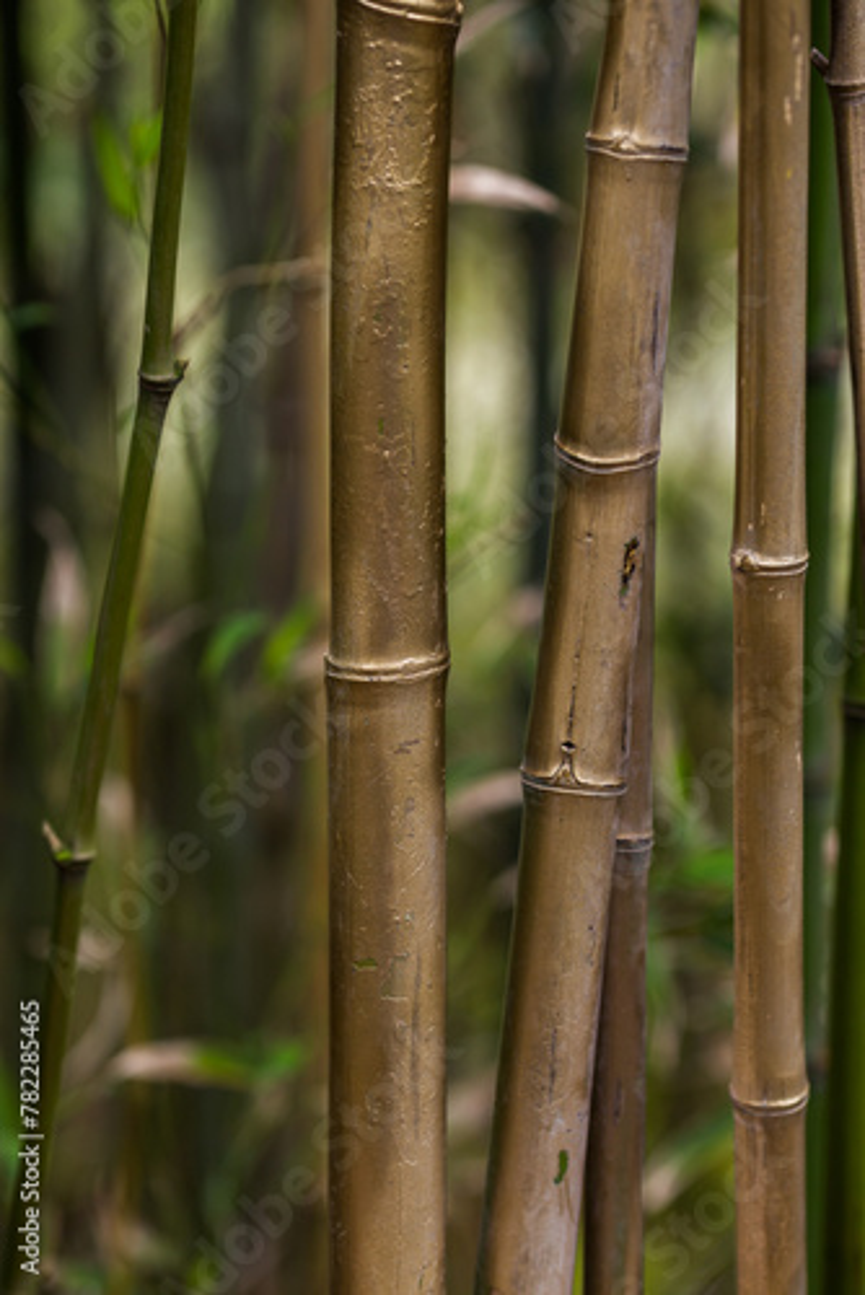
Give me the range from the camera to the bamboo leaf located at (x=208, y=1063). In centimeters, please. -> 117.8
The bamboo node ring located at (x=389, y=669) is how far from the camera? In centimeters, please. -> 79.4
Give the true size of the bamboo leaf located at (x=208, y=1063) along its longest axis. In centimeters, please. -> 10.3
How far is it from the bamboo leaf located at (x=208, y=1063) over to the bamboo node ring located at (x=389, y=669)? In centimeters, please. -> 44.9
